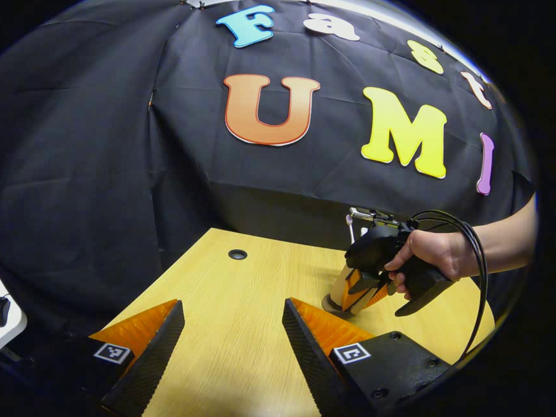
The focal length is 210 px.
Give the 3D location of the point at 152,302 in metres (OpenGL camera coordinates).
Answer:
(-0.228, -0.201, -0.297)

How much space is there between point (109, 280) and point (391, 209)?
101.6 centimetres

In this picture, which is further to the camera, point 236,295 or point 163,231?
point 163,231

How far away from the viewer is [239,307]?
35.9 centimetres

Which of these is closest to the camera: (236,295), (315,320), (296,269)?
(315,320)

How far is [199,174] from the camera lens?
0.610 m

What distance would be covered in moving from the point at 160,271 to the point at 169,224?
219 millimetres

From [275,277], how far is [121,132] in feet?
2.145

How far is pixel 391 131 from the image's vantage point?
1.894 ft

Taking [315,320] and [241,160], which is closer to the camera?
[315,320]

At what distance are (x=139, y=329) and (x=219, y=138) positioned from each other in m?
0.627

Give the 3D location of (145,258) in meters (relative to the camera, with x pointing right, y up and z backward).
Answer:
(-0.465, -0.201, -0.603)

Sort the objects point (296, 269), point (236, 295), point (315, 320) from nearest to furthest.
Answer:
point (315, 320) < point (236, 295) < point (296, 269)

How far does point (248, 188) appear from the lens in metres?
0.643

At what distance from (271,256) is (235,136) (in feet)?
1.408

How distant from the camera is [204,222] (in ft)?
2.259

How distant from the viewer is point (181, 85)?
1.697ft

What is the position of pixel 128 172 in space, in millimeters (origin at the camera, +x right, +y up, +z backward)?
(-451, 138, -503)

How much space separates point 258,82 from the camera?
0.560 metres

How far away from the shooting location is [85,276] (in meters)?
0.409

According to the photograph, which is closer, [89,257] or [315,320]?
[315,320]

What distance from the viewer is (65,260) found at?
34.7cm

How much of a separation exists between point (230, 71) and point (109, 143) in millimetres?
477
